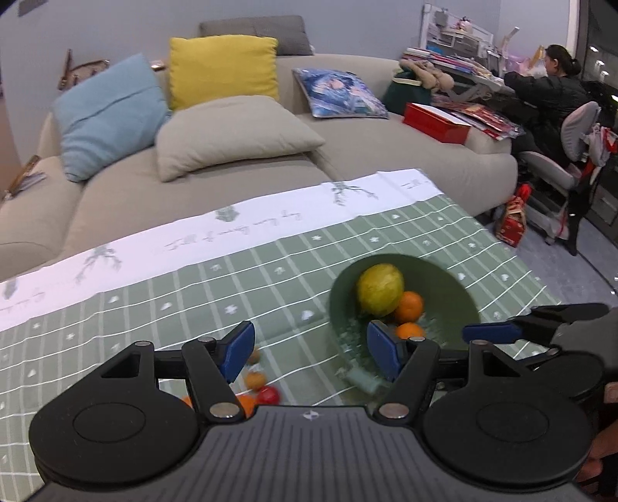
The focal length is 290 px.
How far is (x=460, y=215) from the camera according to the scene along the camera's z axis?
60.9 cm

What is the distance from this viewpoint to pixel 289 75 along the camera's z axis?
42.77 inches

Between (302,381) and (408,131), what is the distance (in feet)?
3.289

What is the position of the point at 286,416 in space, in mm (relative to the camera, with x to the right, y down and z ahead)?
(-5, 37, 59)

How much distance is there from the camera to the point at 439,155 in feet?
2.909

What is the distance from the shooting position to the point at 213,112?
2.532 ft

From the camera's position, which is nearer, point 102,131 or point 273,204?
point 273,204

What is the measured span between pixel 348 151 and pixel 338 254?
45.7 cm

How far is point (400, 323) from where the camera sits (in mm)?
378

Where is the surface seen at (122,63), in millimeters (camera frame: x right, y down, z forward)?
(-719, -744, 735)

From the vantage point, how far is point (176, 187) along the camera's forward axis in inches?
25.26

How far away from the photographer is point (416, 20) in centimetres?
127.7

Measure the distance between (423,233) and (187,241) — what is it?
0.464m

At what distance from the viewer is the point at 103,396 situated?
0.054 metres

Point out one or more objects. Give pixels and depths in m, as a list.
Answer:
- cluttered desk [476,72]: 1.069 m
- loose fruits [257,380]: 0.308 m

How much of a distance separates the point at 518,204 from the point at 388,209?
3.279 ft

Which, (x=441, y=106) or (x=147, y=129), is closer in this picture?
(x=147, y=129)

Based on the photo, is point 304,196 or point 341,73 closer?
point 304,196
